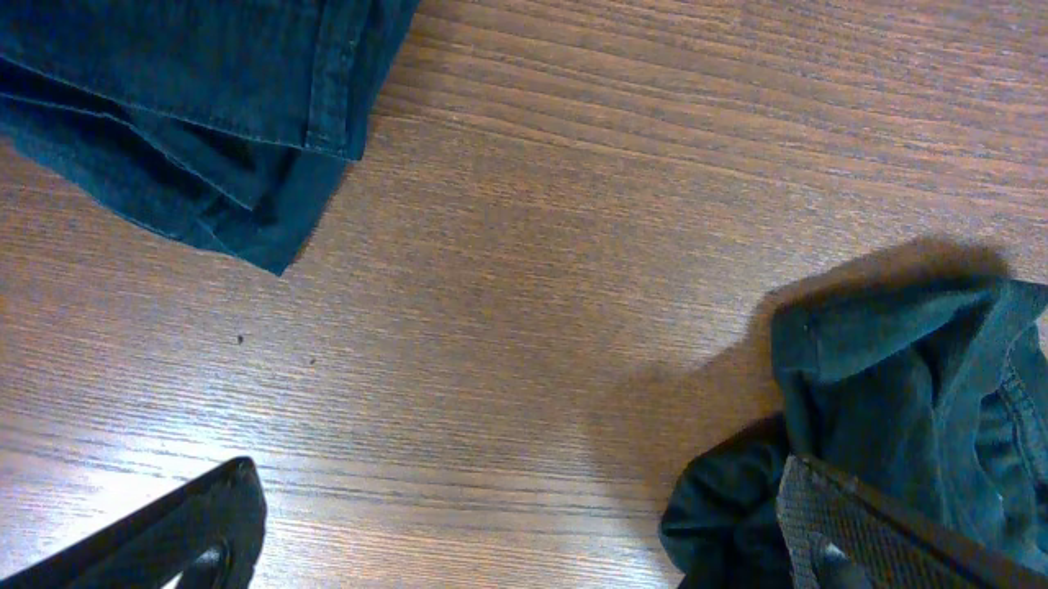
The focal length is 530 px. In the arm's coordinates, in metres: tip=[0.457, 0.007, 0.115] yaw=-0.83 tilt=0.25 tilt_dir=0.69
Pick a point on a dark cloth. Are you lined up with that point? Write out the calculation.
Dark cloth: pixel (190, 103)
Spot straight below the gripper: (520, 317)
Gap right in the picture ≈ -0.100 m
Gap up in the picture ≈ 0.076 m
Picture right, in the arm's axes = (cos(yaw), sin(yaw)) = (cos(-0.83), sin(-0.83)) = (0.675, -0.738)
Picture up, in the arm's axes = (-sin(yaw), cos(yaw)) = (0.738, 0.675)
Move = gap right × picture right + gap up × picture up = -0.100 × (0.675, -0.738) + 0.076 × (0.738, 0.675) = (-0.011, 0.125) m
Target = tip + move = (0.457, 0.007) + (-0.011, 0.125) = (0.446, 0.132) m
Distance to move = √((-0.011)² + 0.125²) = 0.125 m
Lined up (within 0.02 m)? 0.125 ≥ 0.02, so no
